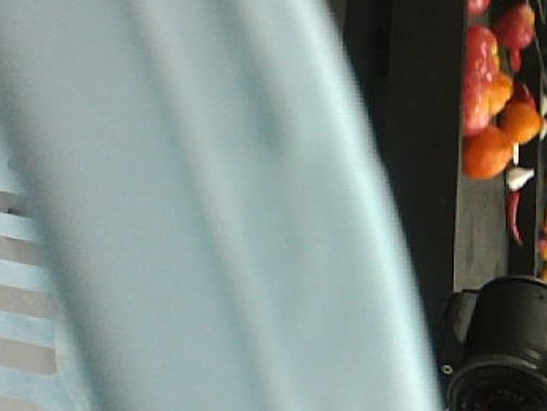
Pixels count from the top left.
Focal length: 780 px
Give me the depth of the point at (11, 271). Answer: The depth of the point at (11, 271) is 0.259 meters.
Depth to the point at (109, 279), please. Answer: The picture puts the point at (109, 279) at a depth of 0.064 meters.
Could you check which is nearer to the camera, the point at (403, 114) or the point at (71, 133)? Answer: Comparing the point at (403, 114) with the point at (71, 133), the nearer to the camera is the point at (71, 133).
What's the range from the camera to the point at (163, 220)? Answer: The range from the camera to the point at (163, 220) is 0.057 meters.
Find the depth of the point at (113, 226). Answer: The depth at the point at (113, 226) is 0.065 meters.
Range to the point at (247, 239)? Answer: The camera is separated from the point at (247, 239) by 0.058 meters.
